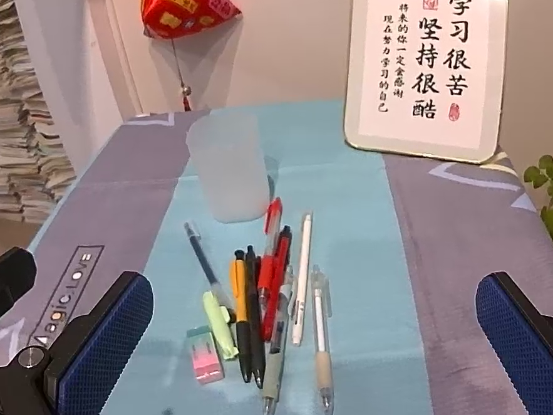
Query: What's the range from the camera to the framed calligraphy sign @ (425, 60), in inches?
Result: About 17.1in.
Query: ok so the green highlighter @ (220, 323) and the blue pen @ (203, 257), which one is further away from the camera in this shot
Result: The blue pen.
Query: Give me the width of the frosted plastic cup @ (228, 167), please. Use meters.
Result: About 0.069m.
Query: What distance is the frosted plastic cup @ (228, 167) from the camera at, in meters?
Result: About 0.354m.
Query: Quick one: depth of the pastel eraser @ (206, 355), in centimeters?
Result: About 25.6cm.
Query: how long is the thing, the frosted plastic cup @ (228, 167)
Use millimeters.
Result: About 118mm.
